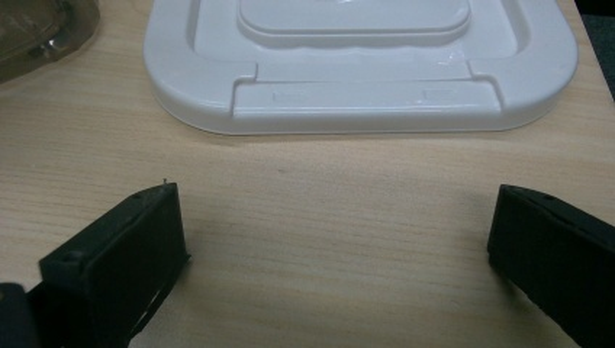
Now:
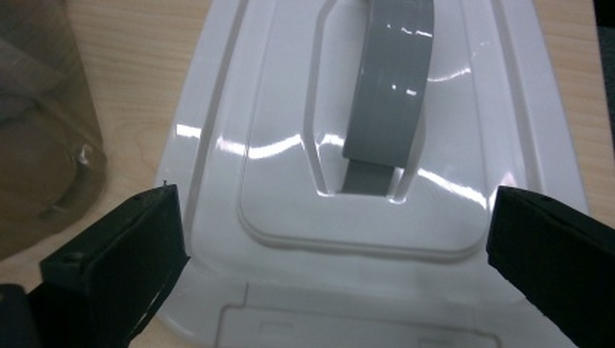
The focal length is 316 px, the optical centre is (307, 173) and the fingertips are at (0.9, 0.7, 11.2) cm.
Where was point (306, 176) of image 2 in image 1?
out of view
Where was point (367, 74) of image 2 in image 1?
out of view
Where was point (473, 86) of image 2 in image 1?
out of view
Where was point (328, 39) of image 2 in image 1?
out of view
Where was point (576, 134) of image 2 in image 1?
out of view
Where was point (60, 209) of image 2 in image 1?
[52, 46]
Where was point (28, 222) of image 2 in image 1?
[20, 57]
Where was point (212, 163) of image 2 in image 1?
out of view
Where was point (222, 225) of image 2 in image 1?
[224, 35]
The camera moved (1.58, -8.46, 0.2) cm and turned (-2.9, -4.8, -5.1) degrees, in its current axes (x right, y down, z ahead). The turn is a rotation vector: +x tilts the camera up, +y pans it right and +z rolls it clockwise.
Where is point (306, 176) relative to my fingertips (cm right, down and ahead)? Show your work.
Same point in image 1: out of view, so can't triangulate
Depth by eye ≈ 12.8 cm
Right of the camera = (x − centre x) × depth / focal length = (306 − 307) × 12.8 / 316 = 0.0 cm
Down from the camera = (y − centre y) × depth / focal length = (176 − 173) × 12.8 / 316 = 0.1 cm
From the fingertips = (right, down, depth) − fingertips = (0.0, 0.1, 12.8) − (0.9, 0.7, 11.2) = (-0.9, -0.6, 1.6) cm
Between the fingers? no
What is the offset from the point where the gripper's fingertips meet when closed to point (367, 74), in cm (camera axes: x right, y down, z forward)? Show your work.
Same point in image 1: out of view, so can't triangulate
Depth by eye ≈ 10.9 cm
Right of the camera = (x − centre x) × depth / focal length = (367 − 307) × 10.9 / 316 = 2.1 cm
Down from the camera = (y − centre y) × depth / focal length = (74 − 173) × 10.9 / 316 = -3.4 cm
From the fingertips = (right, down, depth) − fingertips = (2.1, -3.4, 10.9) − (0.9, 0.7, 11.2) = (1.2, -4.1, -0.3) cm
Between the fingers? no
